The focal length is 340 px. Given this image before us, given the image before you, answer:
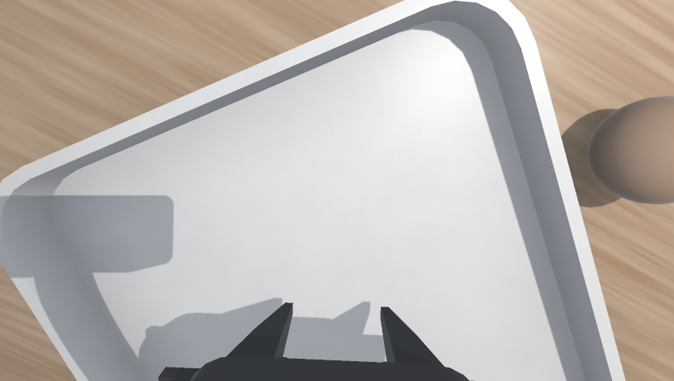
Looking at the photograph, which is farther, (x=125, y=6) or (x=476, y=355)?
(x=476, y=355)

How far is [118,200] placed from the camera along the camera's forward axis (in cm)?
18.3

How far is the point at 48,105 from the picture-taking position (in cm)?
17.6

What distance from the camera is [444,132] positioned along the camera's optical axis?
0.570 ft

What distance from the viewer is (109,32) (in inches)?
6.61

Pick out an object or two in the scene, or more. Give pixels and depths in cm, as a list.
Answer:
- ball (637,152): 14.0 cm
- tray (326,212): 18.3 cm

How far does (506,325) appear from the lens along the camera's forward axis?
196 millimetres

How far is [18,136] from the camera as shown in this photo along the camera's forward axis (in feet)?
0.588

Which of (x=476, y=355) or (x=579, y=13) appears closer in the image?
(x=579, y=13)

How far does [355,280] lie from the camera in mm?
191

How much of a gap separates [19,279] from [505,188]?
245 mm

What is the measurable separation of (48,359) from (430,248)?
239 millimetres

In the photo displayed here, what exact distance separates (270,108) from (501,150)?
12.1 cm

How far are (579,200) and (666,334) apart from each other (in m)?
0.103

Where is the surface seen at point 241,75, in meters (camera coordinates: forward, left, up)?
(0.142, 0.040, 0.048)

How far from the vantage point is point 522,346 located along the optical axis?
0.199 m

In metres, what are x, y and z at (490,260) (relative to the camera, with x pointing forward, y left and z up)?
(0.188, -0.085, -0.039)
